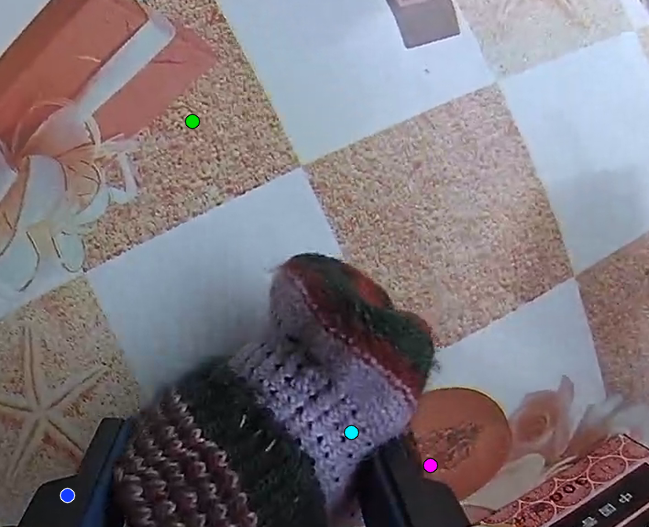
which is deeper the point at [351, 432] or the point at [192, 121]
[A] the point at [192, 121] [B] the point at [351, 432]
[A] the point at [192, 121]
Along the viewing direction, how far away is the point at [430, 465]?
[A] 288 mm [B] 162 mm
[B] 162 mm
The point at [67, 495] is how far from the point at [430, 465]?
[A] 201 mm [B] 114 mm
[B] 114 mm
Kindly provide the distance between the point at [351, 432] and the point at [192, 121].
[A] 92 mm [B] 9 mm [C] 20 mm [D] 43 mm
[A] 92 mm
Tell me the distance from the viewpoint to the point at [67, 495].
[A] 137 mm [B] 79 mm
[B] 79 mm
